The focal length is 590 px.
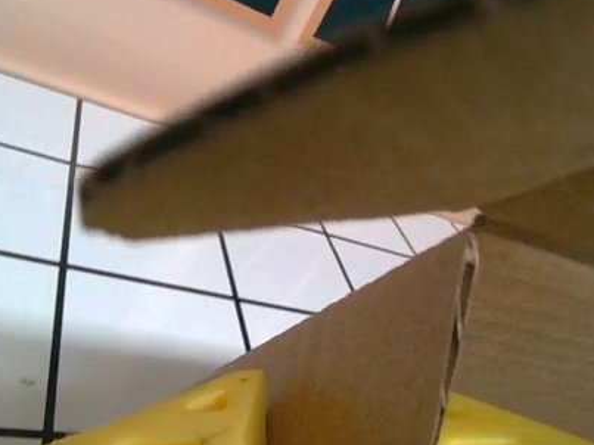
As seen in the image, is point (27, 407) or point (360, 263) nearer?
point (27, 407)

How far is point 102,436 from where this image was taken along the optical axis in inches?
2.89

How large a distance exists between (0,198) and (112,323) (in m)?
0.101

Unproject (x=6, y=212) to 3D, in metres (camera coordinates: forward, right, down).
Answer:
(0.318, -0.156, -0.005)

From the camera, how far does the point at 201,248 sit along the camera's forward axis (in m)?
0.377

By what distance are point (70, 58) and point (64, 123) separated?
3.38 inches

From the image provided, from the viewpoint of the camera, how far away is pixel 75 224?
0.337m

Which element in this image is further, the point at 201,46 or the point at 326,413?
the point at 201,46

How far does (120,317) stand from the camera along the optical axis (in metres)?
0.297

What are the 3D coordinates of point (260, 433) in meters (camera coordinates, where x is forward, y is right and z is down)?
(0.081, -0.005, 0.029)

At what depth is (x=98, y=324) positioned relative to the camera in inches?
11.27

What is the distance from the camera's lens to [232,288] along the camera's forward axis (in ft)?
1.180

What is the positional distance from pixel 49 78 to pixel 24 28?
42mm

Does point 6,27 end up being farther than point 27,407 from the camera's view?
Yes

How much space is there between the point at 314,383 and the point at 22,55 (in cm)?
46.4

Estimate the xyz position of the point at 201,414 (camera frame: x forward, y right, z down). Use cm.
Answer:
(7.9, -1.3, 2.5)

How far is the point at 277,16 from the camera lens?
1.641 feet

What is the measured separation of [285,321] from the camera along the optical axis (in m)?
0.358

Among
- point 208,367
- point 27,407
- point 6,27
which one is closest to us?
point 27,407

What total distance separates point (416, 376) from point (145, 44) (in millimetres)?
470

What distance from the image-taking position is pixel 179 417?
0.256 feet

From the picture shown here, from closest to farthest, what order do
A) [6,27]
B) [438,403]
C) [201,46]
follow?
[438,403]
[6,27]
[201,46]

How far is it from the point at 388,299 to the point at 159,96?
0.470 m
